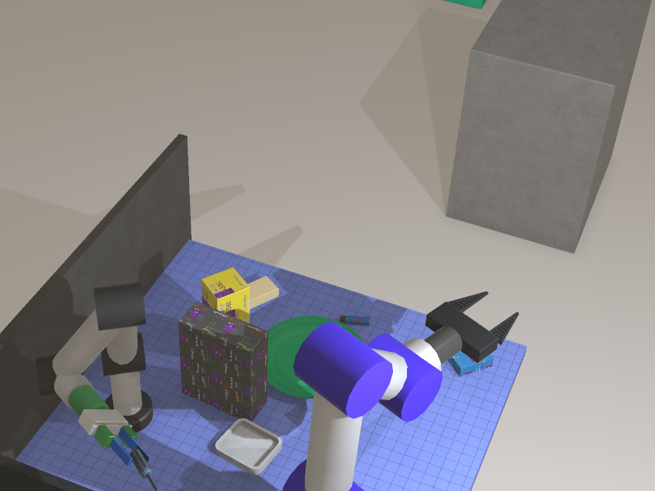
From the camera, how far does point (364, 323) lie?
8.355ft

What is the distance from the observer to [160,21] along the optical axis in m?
4.927

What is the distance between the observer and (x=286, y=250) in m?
3.864

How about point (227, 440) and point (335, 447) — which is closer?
point (335, 447)

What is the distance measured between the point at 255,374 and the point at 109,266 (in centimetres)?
39.1

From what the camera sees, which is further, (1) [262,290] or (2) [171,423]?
(1) [262,290]

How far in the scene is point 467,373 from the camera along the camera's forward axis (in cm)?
245.6

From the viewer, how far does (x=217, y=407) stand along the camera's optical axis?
2355 mm

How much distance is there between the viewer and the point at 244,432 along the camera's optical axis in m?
2.310

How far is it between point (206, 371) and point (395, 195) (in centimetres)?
192.1

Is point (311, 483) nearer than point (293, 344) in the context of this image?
Yes

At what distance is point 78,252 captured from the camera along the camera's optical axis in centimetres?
225.8

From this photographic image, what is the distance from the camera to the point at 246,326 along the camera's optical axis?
7.365ft

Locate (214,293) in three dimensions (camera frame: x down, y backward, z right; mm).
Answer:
(97, -2340, -227)

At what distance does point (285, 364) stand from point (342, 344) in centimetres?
65.7

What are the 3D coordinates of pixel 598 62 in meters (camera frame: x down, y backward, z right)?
(-0.562, -3.566, 0.834)

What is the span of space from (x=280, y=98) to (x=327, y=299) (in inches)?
80.68
